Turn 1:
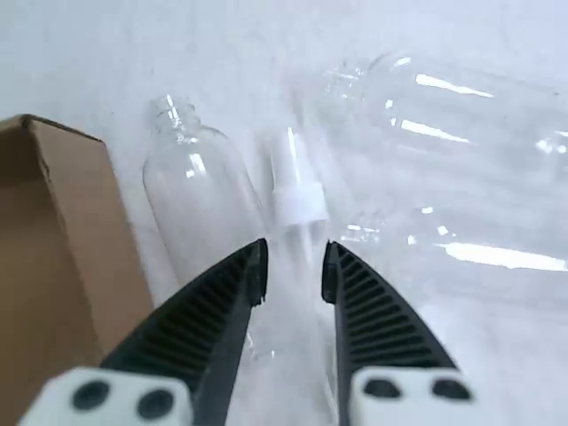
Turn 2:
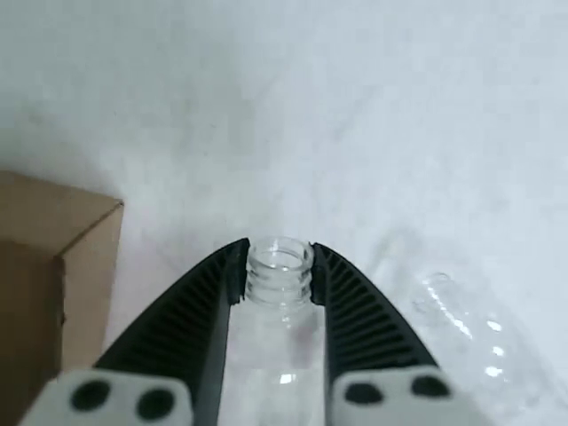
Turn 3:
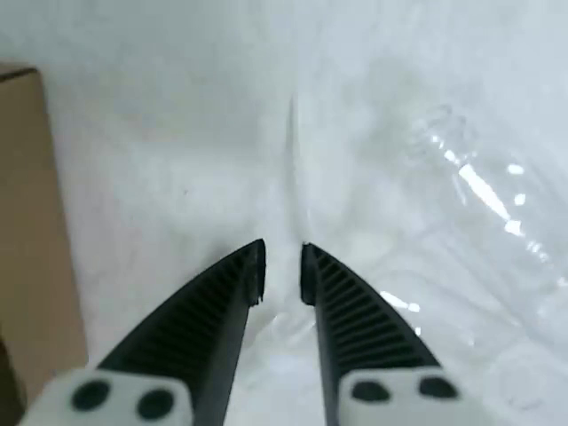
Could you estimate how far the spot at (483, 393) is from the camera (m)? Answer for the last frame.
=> 0.200 m
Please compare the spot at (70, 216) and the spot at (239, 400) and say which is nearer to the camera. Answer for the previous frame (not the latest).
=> the spot at (70, 216)
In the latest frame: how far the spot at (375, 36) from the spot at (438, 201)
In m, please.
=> 0.064 m
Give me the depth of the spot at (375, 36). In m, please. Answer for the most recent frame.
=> 0.128 m
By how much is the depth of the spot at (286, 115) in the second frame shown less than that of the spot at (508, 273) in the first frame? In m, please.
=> 0.023 m
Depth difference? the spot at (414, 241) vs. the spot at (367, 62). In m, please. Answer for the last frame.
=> 0.030 m
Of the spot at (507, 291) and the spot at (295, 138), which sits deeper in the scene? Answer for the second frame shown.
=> the spot at (507, 291)
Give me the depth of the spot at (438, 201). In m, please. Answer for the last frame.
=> 0.153 m
